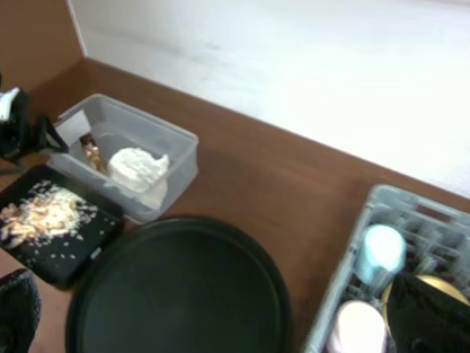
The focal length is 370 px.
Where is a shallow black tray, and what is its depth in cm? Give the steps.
Pixel: (54, 259)
Endpoints: (18, 260), (78, 181)
Apparent size = √((78 - 18)² + (260 - 181)²) = 99 px
Actual size ≈ 19.6 cm
Depth = focal length × actual size / apparent size = 370 × 19.6 / 99 = 73.3 cm
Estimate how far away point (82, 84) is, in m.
1.119
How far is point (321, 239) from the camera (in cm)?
69.6
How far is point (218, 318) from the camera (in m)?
0.596
